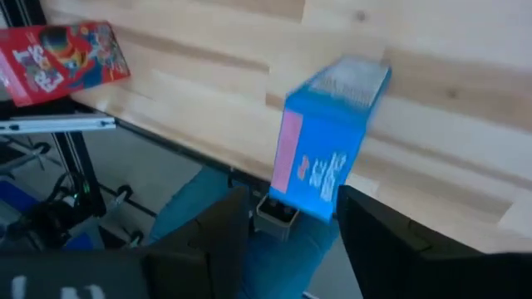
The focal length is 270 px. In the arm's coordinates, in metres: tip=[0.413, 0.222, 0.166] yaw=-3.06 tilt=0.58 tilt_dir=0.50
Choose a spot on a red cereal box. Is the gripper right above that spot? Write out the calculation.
Red cereal box: at (60, 59)
Spot straight below the gripper: (330, 149)
Error right in the picture ≈ -0.321 m
Error up in the picture ≈ -0.003 m
Picture right, in the arm's axes = (cos(yaw), sin(yaw)) = (cos(-3.06), sin(-3.06)) = (-0.997, -0.082)
Picture up, in the arm's axes = (-sin(yaw), cos(yaw)) = (0.082, -0.997)
Move = error right × picture right + error up × picture up = -0.321 × (-0.997, -0.082) + (-0.003) × (0.082, -0.997) = (0.320, 0.029) m
Goal = tip + move = (0.413, 0.222) + (0.320, 0.029) = (0.733, 0.251) m
Length of the move = √(0.320² + 0.029²) = 0.321 m
Lined up (within 0.02 m)? 0.321 ≥ 0.02, so no
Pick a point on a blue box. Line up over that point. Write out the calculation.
Blue box: at (329, 106)
Spot straight below the gripper: (330, 149)
Error right in the picture ≈ -0.005 m
Error up in the picture ≈ 0.021 m
Picture right, in the arm's axes = (cos(yaw), sin(yaw)) = (cos(-3.06), sin(-3.06)) = (-0.997, -0.082)
Picture up, in the arm's axes = (-sin(yaw), cos(yaw)) = (0.082, -0.997)
Move = error right × picture right + error up × picture up = -0.005 × (-0.997, -0.082) + 0.021 × (0.082, -0.997) = (0.007, -0.021) m
Goal = tip + move = (0.413, 0.222) + (0.007, -0.021) = (0.420, 0.201) m
Length of the move = √(0.007² + (-0.021)²) = 0.022 m
Lined up before moving (within 0.02 m)? 0.022 ≥ 0.02, so no
